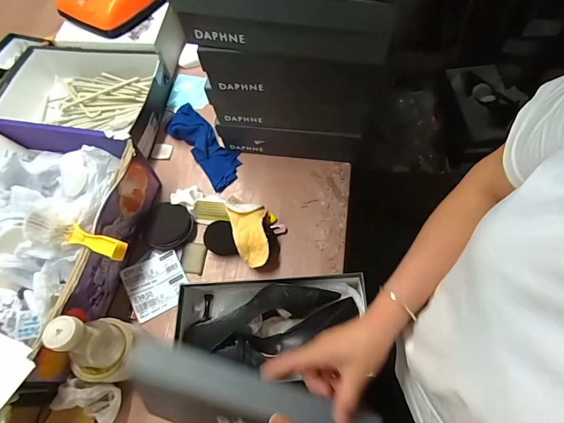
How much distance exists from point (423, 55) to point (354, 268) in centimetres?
95.4

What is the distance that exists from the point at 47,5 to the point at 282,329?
117.7 centimetres

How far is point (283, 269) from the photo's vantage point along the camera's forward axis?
2.136ft

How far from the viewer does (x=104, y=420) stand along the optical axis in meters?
0.545

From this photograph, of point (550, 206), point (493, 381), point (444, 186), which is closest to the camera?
point (550, 206)

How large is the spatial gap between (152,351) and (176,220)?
0.309 meters

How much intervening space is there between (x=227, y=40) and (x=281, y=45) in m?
0.078

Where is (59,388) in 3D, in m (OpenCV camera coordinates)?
(-0.326, 0.262, 0.552)

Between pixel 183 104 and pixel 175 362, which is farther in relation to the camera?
pixel 183 104

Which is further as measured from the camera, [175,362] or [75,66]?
[75,66]

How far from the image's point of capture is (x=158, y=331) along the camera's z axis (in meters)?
0.628

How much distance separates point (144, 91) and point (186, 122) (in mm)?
142

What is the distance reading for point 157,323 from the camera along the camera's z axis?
635 mm

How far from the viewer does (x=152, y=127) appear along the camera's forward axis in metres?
0.784

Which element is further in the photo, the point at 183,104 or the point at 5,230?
the point at 183,104

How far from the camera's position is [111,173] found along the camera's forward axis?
2.127ft

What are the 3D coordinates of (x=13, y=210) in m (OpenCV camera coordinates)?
(-0.428, -0.001, 0.609)

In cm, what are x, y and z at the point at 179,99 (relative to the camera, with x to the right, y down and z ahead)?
(-24.0, -26.7, 86.2)

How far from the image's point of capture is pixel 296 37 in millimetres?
473

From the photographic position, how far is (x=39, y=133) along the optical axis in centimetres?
66.6

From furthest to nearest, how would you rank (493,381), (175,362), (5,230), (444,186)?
(444,186), (5,230), (175,362), (493,381)

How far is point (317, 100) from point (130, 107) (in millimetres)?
467

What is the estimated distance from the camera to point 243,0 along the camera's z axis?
0.447 m
